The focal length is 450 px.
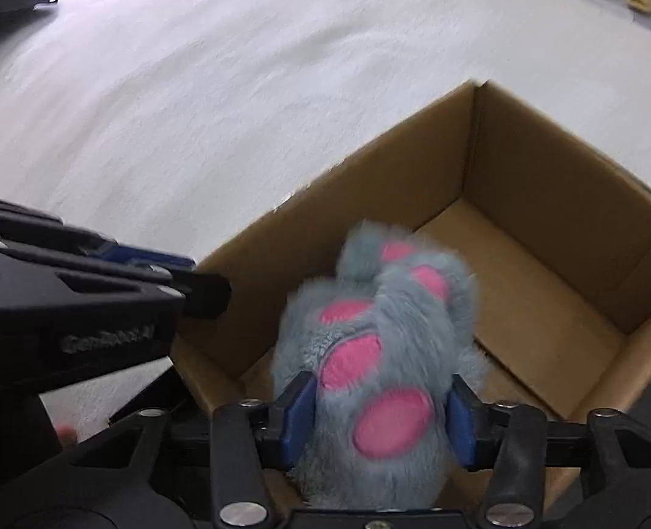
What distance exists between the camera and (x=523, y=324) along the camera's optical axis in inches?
9.32

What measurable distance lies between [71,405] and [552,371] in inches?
11.44

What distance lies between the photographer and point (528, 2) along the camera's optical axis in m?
0.46

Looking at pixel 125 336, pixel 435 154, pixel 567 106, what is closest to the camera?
pixel 125 336

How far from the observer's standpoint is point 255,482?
0.216ft

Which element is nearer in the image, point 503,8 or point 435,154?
point 435,154

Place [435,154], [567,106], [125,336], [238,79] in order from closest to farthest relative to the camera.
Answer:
[125,336]
[435,154]
[567,106]
[238,79]

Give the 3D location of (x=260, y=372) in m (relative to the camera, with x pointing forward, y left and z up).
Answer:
(0.240, 0.036, -0.058)

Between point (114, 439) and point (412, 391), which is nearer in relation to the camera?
point (114, 439)

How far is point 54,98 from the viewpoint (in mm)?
471

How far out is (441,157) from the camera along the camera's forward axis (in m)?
0.24

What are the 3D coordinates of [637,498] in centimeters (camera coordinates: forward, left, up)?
(4.9, -4.6, -3.5)

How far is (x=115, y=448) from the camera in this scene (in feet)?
0.26

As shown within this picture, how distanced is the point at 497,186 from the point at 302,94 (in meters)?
0.22

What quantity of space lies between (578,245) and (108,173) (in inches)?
14.80

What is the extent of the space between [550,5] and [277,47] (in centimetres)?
34.4

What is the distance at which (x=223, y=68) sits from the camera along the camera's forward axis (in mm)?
436

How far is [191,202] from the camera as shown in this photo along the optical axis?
1.110 feet

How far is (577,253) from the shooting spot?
0.733 feet

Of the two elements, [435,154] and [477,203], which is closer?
[435,154]

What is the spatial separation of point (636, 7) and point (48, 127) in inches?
71.87

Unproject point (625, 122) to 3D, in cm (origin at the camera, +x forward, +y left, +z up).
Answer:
(33.8, -27.4, 13.6)

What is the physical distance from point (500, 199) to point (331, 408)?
184mm
